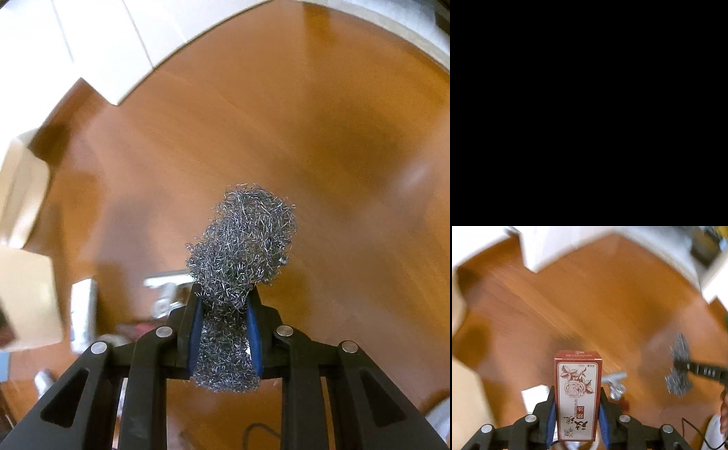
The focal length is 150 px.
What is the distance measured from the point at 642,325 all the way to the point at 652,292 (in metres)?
0.224

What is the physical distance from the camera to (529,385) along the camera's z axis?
0.321 m

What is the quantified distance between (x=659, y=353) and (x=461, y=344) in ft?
2.086

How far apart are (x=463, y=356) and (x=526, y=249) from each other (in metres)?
0.407

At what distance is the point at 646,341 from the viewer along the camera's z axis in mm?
456

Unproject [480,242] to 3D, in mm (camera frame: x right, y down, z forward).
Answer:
(-447, -434, 399)

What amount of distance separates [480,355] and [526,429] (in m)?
0.376

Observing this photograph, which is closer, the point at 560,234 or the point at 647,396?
the point at 647,396

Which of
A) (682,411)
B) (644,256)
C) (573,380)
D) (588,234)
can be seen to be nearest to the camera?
(573,380)

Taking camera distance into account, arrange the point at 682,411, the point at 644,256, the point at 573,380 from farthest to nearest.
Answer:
the point at 644,256 → the point at 682,411 → the point at 573,380

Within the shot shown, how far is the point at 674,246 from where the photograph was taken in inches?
41.96

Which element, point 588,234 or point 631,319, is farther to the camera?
point 588,234

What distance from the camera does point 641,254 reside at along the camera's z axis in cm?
79.2

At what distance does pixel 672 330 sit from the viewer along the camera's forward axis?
0.511 metres

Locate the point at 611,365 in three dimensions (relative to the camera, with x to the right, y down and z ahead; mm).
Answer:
(59, 74, 390)

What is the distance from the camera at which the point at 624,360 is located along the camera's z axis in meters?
0.406

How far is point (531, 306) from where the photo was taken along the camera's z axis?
0.434m

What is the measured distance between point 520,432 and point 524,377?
0.980 ft

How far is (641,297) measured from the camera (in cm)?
56.2

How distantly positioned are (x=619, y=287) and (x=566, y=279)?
0.689 ft

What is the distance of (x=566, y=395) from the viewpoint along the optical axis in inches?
3.87

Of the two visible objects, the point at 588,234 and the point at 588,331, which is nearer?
the point at 588,331

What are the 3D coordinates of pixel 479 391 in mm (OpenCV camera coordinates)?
(-263, 124, 260)
